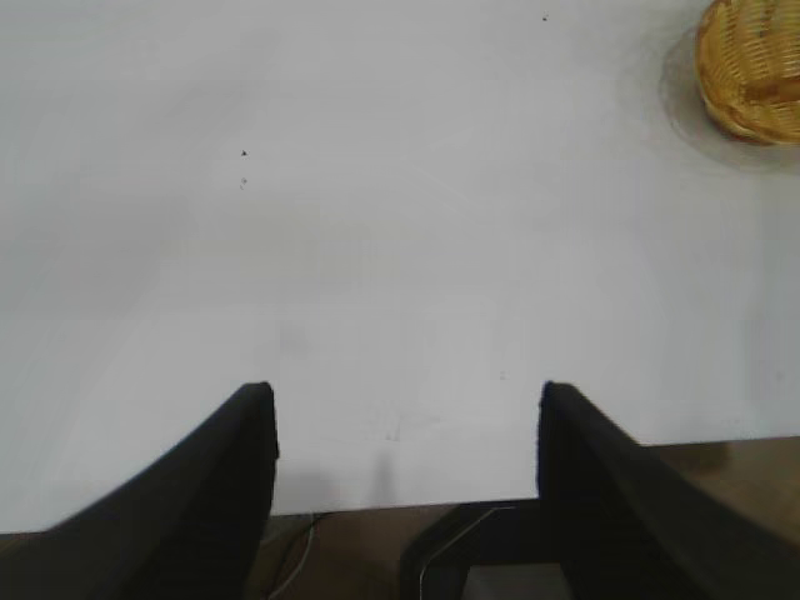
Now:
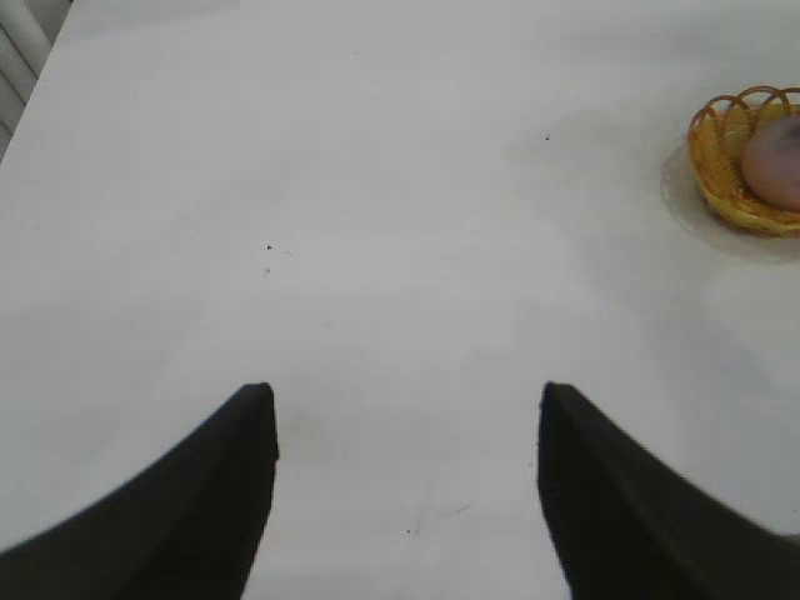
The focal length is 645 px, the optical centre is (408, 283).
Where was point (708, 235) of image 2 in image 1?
[702, 142]
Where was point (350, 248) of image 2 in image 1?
[333, 153]
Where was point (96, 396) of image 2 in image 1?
[91, 312]
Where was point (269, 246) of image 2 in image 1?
[244, 153]
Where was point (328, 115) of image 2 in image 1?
out of view
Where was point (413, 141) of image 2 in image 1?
[399, 22]
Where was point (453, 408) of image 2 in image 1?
[434, 325]
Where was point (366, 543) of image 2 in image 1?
[353, 451]
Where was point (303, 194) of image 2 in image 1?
[282, 88]
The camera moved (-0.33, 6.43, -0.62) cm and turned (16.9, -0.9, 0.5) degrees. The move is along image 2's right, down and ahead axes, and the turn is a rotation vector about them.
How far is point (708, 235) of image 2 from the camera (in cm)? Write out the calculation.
In image 1: (702, 142)
Lens distortion: small
Without the rotation = (702, 142) rotated by (-16.9, 0.9, -0.5) degrees = (708, 332)
Disparity in y = 332 − 235 = 97 px
Pixels from centre = 332 − 283 = 49 px
Depth = (focal length × move down − pixels from centre × move ahead) ÷ disparity = (645 × 6.43 − 49 × (-0.62)) ÷ 97 = (4147.35 − (-30.38)) ÷ 97 = 4177.73 ÷ 97 = 43.1 cm
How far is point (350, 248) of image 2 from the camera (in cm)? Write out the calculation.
In image 1: (333, 153)
Lens distortion: small
Without the rotation = (333, 153) rotated by (-16.9, 0.9, -0.5) degrees = (344, 346)
Disparity in y = 346 − 248 = 98 px
Pixels from centre = 346 − 283 = 63 px
Depth = (focal length × move down − pixels from centre × move ahead) ÷ disparity = (645 × 6.43 − 63 × (-0.62)) ÷ 98 = (4147.35 − (-39.06)) ÷ 98 = 4186.41 ÷ 98 = 42.7 cm
